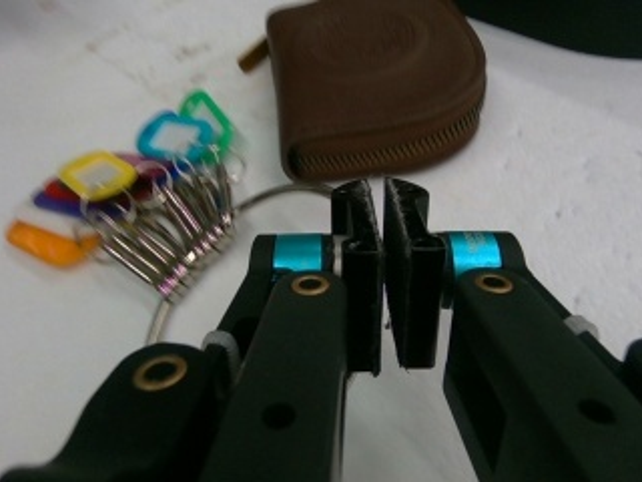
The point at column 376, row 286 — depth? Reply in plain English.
Judging by eye, the point at column 376, row 286 is 0.083 m from the camera.
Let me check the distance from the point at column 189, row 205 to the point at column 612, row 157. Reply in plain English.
The actual distance between the point at column 189, row 205 and the point at column 612, row 157 is close to 0.159 m.
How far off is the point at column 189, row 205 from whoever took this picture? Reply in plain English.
The distance between the lens and the point at column 189, row 205 is 0.166 m.
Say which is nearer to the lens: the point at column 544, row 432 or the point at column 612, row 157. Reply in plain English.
Between the point at column 544, row 432 and the point at column 612, row 157, the one that comes first in depth is the point at column 544, row 432.
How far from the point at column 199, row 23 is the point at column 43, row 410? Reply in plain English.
The point at column 199, row 23 lies at a distance from the point at column 43, row 410 of about 0.231 m.
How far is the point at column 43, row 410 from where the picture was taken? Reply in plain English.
The image puts the point at column 43, row 410 at a depth of 0.142 m.
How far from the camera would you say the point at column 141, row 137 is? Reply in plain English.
The depth at the point at column 141, row 137 is 0.203 m.
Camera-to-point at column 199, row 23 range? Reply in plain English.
The depth at the point at column 199, row 23 is 0.273 m.
